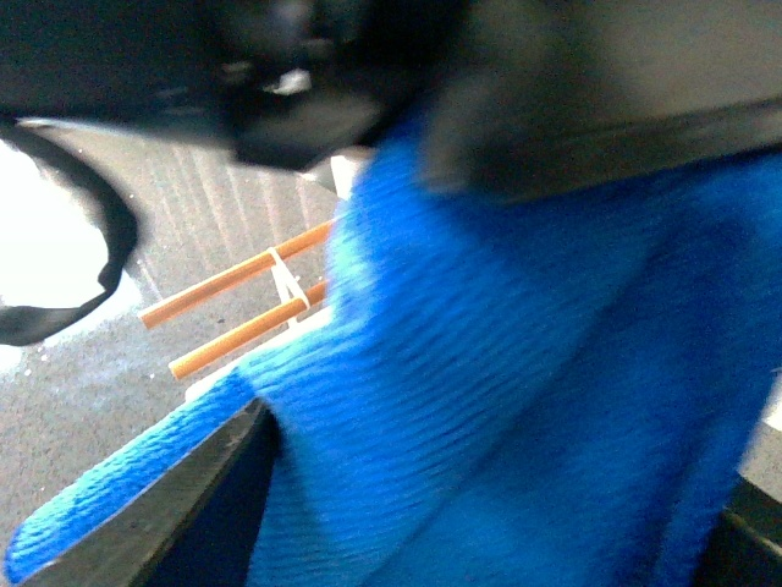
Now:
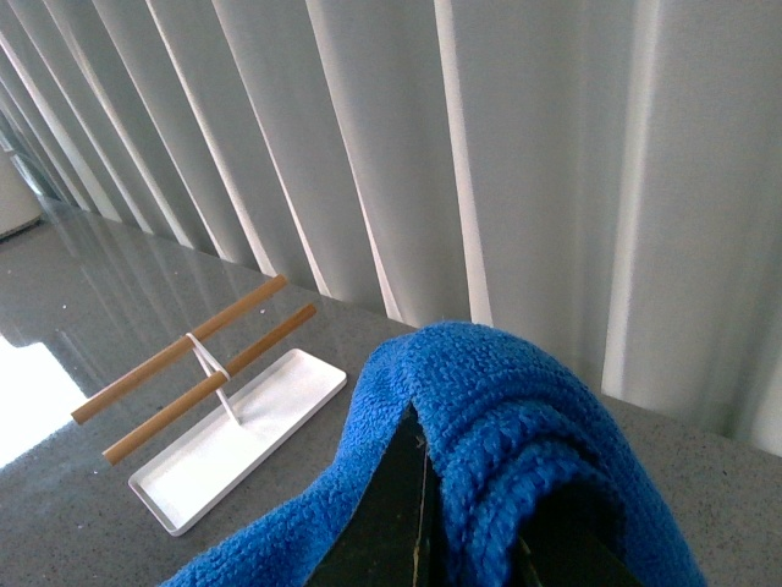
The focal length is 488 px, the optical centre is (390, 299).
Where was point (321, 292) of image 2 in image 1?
hidden
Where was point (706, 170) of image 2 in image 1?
out of view
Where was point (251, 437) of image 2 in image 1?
hidden
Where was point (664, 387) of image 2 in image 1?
out of view
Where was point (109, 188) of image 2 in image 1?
hidden
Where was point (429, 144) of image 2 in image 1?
hidden
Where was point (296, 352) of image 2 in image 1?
hidden
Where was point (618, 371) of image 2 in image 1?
hidden
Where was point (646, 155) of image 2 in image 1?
out of view
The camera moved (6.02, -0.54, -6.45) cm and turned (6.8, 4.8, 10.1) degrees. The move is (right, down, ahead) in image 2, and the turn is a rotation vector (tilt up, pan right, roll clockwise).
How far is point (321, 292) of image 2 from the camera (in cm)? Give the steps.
In image 1: hidden, so can't triangulate
Estimated depth ~ 81.5 cm
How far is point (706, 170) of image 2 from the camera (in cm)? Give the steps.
In image 1: out of view, so can't triangulate
Estimated depth ~ 35.3 cm
